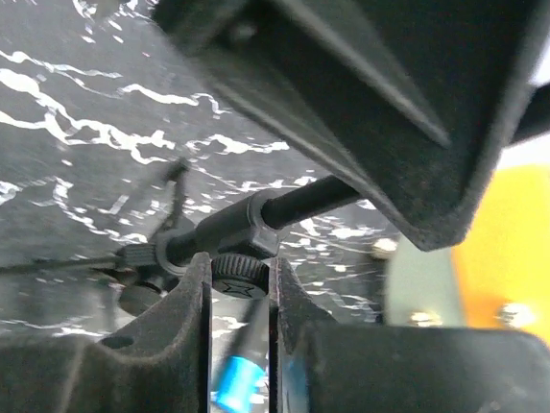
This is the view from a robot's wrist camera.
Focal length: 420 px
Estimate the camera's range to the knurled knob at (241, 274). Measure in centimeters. ~13.8 cm
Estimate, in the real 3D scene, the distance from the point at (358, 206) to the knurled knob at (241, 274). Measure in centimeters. ~32.3 cm
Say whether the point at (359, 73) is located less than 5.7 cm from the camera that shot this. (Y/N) N
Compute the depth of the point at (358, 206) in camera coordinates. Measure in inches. ~17.5 in
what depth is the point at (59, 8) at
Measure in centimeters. ~28.9 cm
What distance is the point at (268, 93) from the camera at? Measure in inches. ~3.3 in
